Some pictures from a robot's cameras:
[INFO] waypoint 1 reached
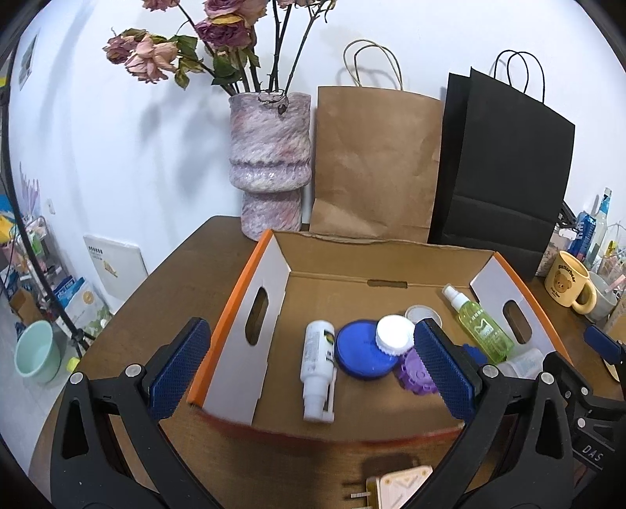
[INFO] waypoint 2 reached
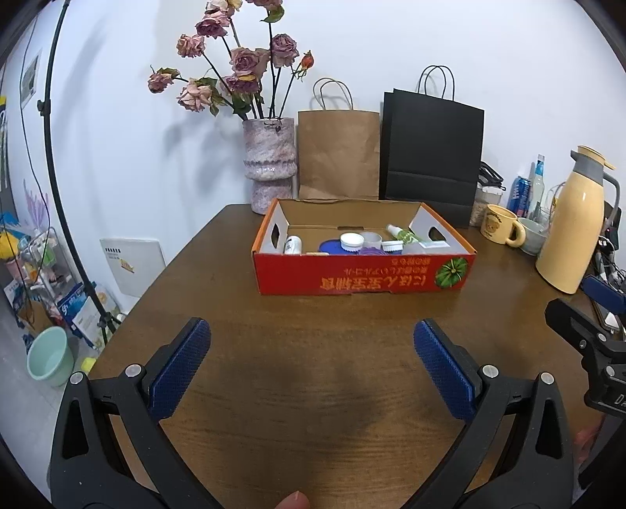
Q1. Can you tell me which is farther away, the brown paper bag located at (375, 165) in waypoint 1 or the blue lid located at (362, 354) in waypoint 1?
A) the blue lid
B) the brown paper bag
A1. B

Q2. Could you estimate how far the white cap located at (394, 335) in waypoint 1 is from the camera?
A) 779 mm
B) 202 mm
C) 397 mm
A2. B

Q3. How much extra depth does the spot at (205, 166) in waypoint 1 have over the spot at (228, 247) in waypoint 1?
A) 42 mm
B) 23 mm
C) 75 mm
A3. C

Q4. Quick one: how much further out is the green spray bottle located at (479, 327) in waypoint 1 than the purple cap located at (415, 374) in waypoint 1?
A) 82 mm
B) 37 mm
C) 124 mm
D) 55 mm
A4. B

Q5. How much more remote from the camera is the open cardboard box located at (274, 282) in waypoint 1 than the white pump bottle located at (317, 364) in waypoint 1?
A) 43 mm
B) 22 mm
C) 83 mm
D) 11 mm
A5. C

